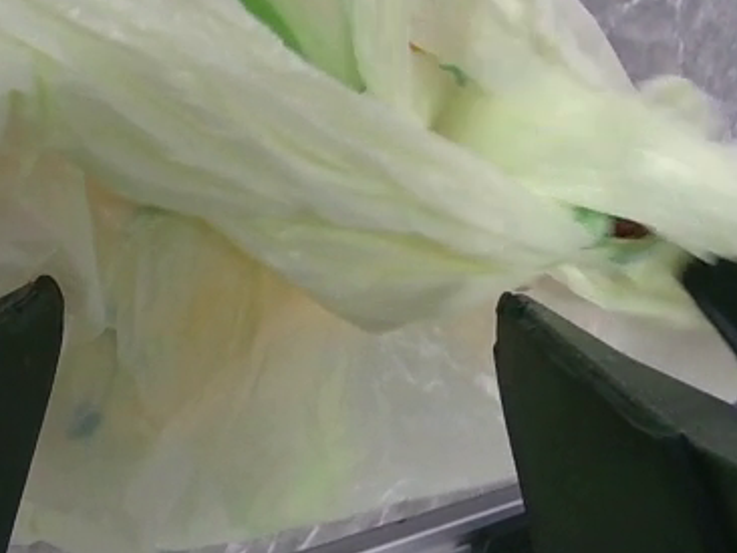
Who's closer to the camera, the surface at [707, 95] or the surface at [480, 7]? The surface at [480, 7].
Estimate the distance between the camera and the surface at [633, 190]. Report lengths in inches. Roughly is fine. 7in.
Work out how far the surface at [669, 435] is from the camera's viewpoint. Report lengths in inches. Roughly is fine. 3in.
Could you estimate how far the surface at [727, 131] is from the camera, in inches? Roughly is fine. 24in.
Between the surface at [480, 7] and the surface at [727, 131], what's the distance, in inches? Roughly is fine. 21in.
